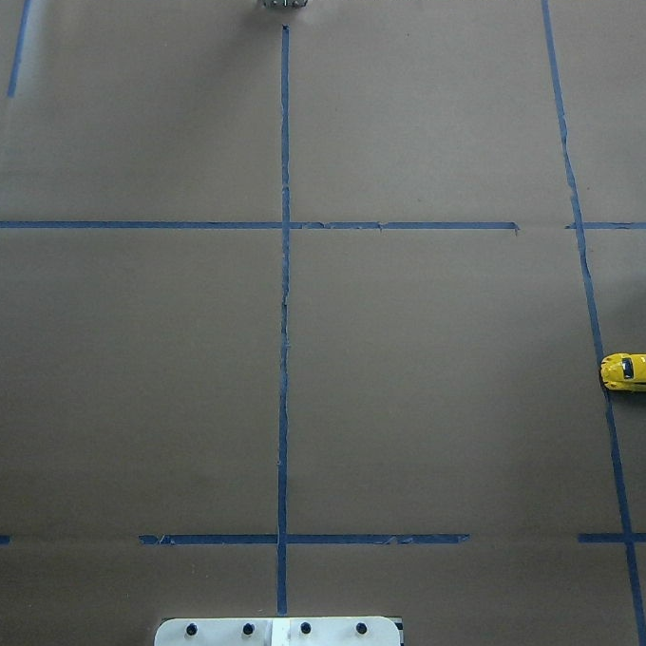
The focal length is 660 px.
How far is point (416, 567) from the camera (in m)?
0.745
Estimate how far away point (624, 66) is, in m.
0.996
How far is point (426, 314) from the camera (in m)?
0.856
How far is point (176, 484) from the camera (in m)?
0.778
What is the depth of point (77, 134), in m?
0.943
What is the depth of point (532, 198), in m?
0.918
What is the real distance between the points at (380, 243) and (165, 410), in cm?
35.4
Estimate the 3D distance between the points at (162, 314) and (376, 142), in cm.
38.5
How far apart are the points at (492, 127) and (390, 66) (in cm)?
17.7
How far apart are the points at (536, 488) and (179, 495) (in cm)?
41.9
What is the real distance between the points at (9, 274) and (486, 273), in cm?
62.7
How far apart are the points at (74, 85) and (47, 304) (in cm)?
34.5
